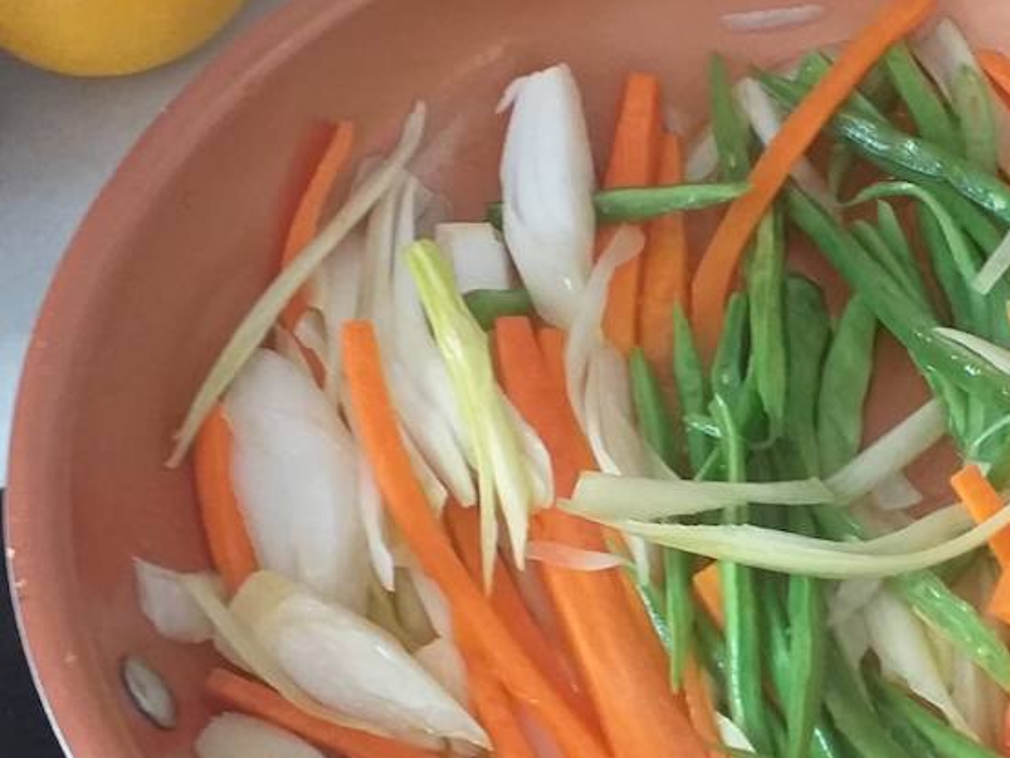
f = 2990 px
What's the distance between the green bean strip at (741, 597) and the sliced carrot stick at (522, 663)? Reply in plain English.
The real-world distance between the green bean strip at (741, 597) and the sliced carrot stick at (522, 663) is approximately 3.5 cm.
